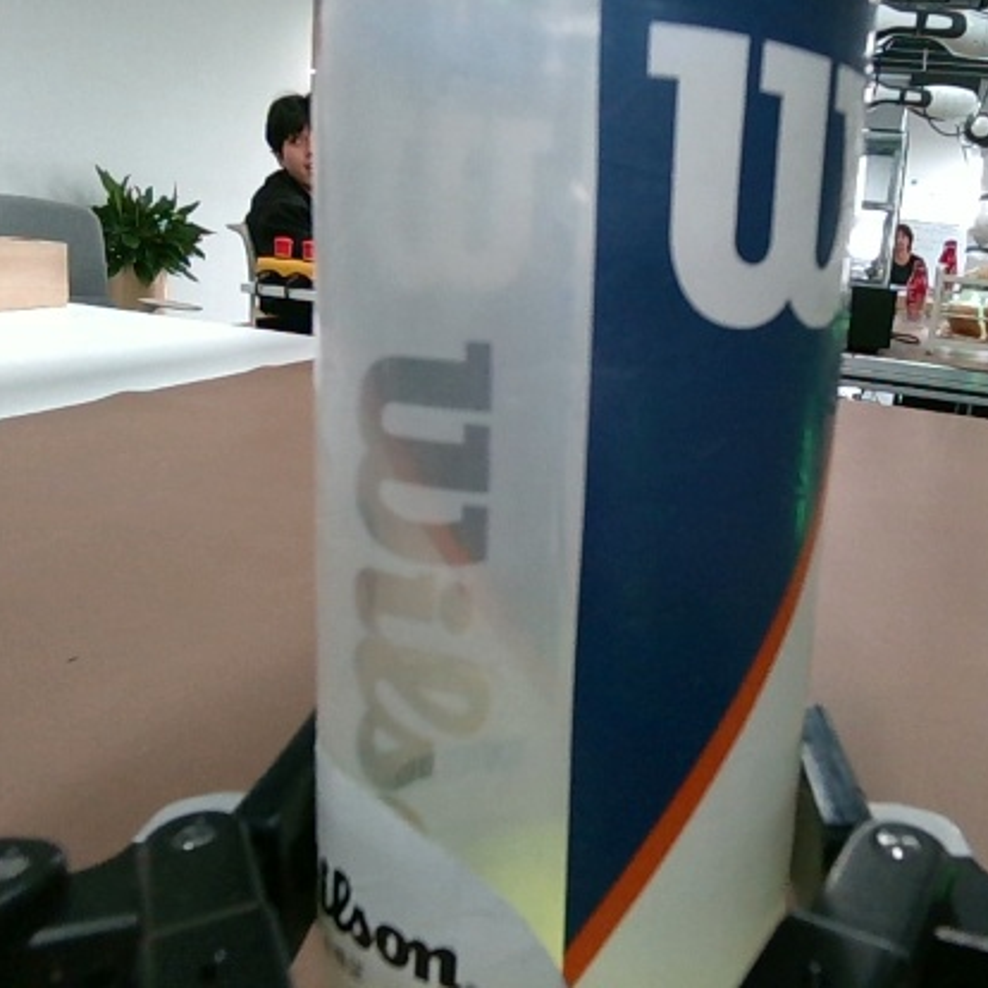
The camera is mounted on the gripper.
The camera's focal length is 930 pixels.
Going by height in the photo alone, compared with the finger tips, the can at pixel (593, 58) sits higher.
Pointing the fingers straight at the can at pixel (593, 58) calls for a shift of 0.7 cm to the right and 10.1 cm up.
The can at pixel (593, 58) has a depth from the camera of 8.1 cm.
